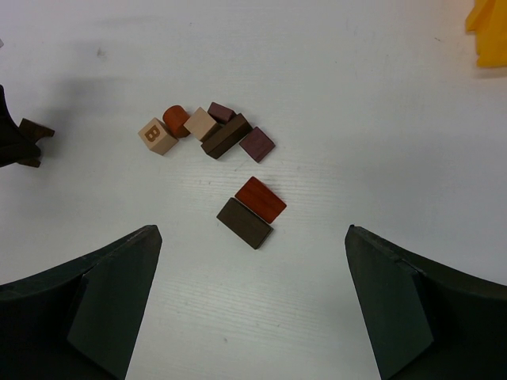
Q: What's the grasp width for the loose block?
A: 1.3 inches
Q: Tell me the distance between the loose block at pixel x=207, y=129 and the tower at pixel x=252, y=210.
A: 4.2 inches
